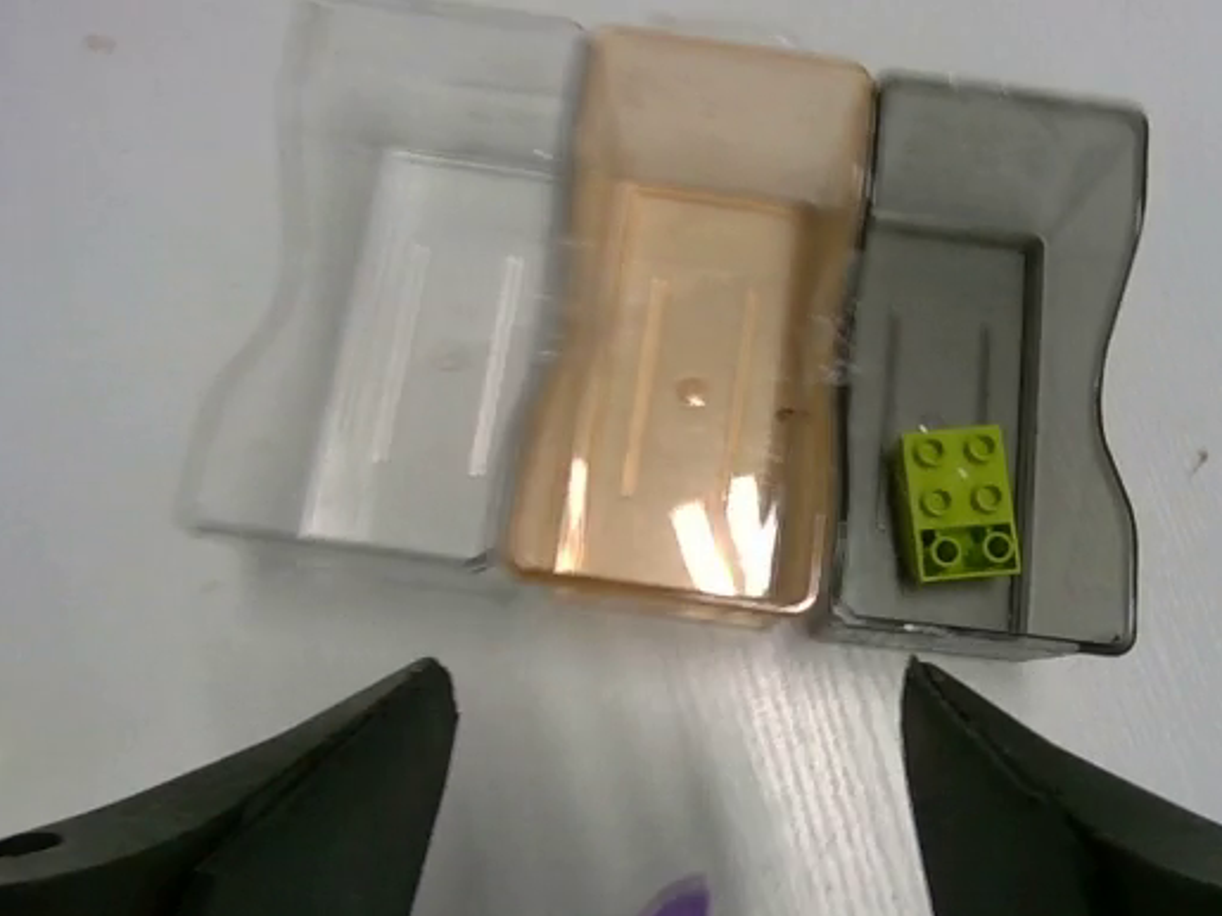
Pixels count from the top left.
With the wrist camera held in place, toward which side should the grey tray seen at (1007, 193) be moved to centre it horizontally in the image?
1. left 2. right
1. left
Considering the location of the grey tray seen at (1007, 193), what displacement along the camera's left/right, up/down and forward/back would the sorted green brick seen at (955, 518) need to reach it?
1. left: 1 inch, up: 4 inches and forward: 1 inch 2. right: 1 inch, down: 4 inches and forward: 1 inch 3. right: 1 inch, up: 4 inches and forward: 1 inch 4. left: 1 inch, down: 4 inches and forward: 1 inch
3. right: 1 inch, up: 4 inches and forward: 1 inch
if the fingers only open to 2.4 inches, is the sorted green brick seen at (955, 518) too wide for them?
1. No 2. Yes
1. No
